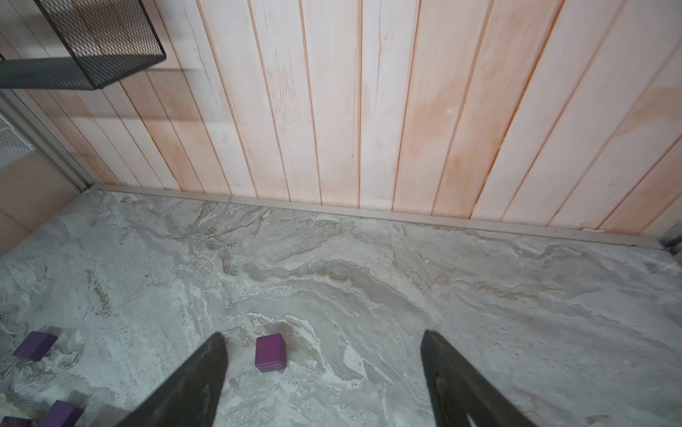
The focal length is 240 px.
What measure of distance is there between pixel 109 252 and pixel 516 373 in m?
0.66

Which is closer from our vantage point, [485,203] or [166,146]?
[485,203]

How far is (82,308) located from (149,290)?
0.344ft

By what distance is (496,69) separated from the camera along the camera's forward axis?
0.28m

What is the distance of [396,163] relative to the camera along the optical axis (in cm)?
39.1

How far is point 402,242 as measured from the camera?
391mm

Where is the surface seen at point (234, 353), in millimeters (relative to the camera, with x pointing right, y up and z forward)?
(-119, -172, 308)

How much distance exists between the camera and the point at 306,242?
0.41m

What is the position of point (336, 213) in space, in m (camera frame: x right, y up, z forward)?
(0.018, -0.006, 0.453)

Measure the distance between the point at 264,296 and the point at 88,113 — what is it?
55.2 centimetres

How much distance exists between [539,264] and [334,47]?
40.1cm

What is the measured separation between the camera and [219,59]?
14.36 inches

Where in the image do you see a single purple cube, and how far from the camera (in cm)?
(270, 351), 28.0 cm

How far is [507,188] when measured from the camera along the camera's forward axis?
1.196 feet

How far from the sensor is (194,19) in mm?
336

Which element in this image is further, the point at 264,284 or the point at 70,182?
the point at 70,182

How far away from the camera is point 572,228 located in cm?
37.6

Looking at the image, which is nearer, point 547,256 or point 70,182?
point 547,256
